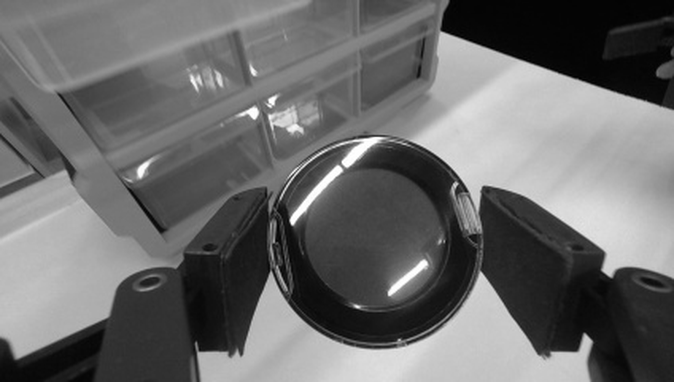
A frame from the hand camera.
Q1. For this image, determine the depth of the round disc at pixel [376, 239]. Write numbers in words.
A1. eight centimetres

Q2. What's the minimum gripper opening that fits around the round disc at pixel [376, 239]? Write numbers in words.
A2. five centimetres

